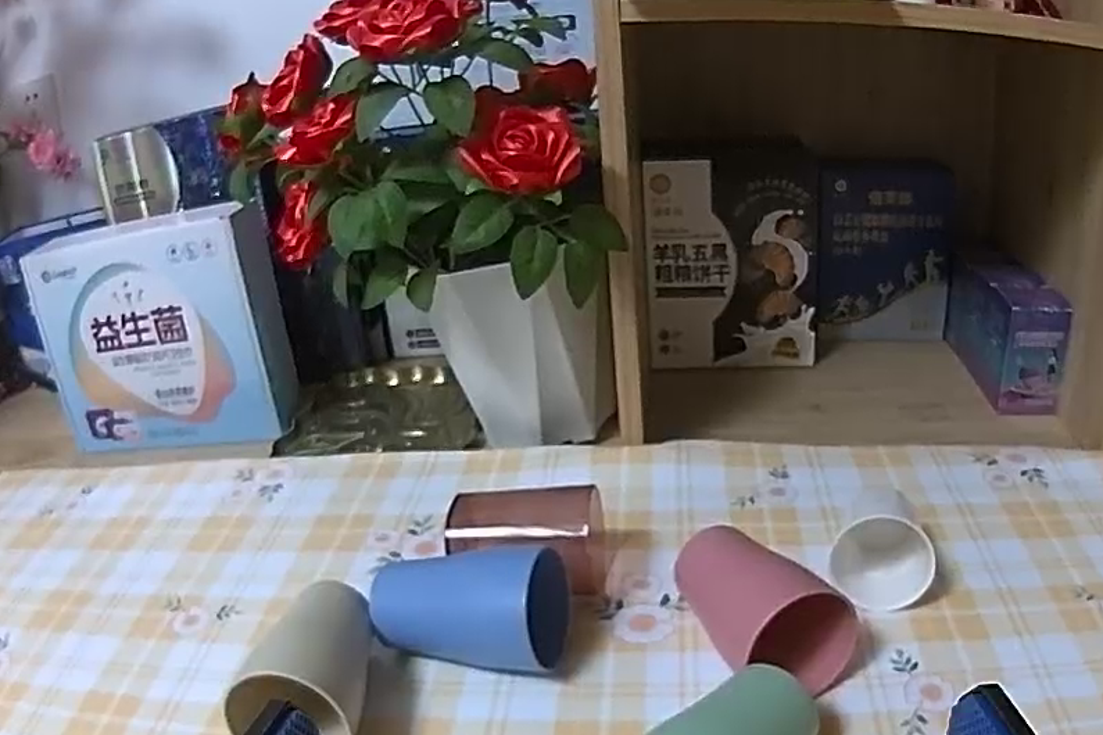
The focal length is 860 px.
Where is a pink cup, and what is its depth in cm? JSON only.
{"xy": [763, 606], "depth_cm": 43.5}
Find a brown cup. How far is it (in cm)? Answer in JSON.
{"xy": [525, 519], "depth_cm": 52.2}
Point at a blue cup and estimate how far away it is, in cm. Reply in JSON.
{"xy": [476, 609], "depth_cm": 46.0}
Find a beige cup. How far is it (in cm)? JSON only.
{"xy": [303, 676], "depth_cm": 40.0}
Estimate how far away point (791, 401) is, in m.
0.831
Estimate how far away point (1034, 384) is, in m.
0.768
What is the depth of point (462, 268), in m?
0.632
